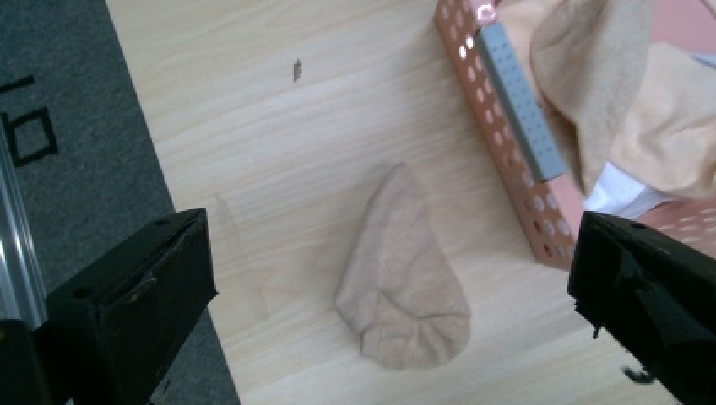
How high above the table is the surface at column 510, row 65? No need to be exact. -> 84 mm
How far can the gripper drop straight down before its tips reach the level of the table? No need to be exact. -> 135 mm
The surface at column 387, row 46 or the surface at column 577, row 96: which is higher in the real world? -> The surface at column 577, row 96
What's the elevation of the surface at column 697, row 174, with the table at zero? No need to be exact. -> 23 mm
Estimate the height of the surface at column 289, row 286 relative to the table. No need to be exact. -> 0 mm
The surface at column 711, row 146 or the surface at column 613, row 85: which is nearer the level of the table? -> The surface at column 711, row 146
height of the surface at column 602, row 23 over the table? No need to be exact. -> 49 mm
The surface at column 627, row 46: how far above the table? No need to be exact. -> 49 mm
